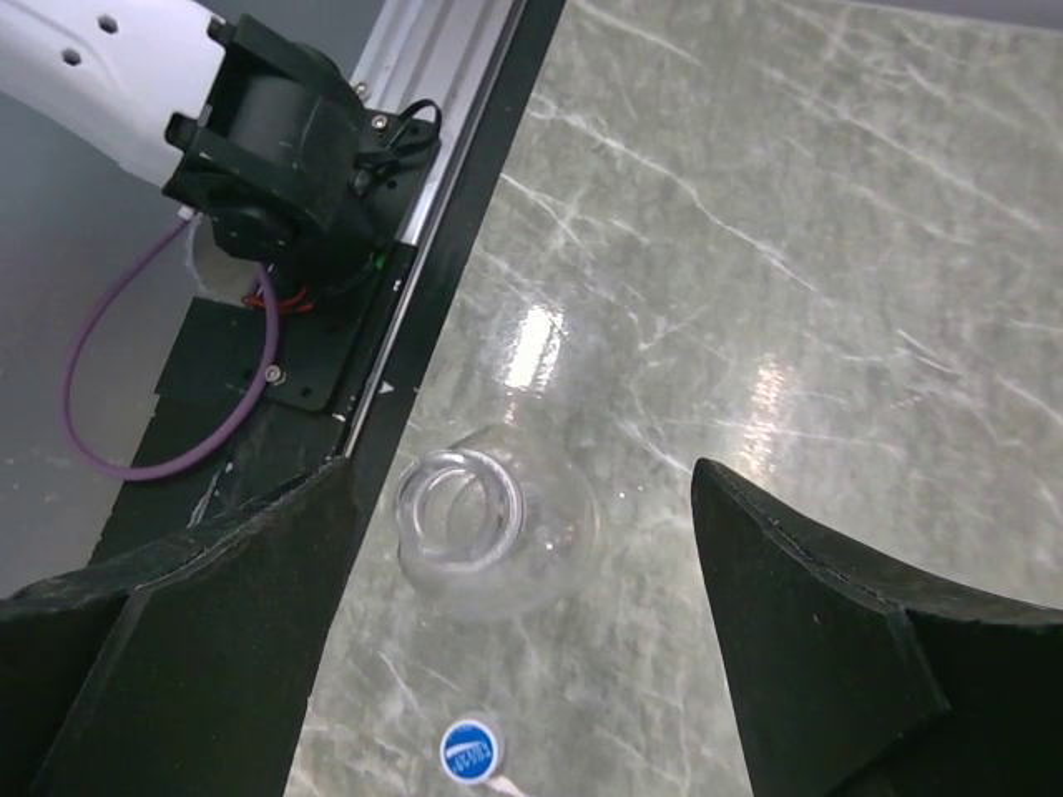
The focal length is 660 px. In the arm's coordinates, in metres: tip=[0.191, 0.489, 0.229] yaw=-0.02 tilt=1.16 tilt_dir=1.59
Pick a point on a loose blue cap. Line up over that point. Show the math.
Loose blue cap: at (469, 749)
Where the gripper would land: (576, 538)
Gap right in the image ≈ -0.052 m
Gap up in the image ≈ -0.102 m
Image right, in the arm's axes = (cos(yaw), sin(yaw)) = (cos(-0.02), sin(-0.02)) = (1.000, -0.020)
Image up, in the arm's axes = (-sin(yaw), cos(yaw)) = (0.020, 1.000)
Move = gap right × image right + gap up × image up = -0.052 × (1.000, -0.020) + (-0.102) × (0.020, 1.000) = (-0.054, -0.101) m
Target = tip + move = (0.191, 0.489) + (-0.054, -0.101) = (0.137, 0.388) m
Distance to move = √((-0.054)² + (-0.101)²) = 0.115 m
Lined up already (within 0.02 m)? 0.115 ≥ 0.02, so no
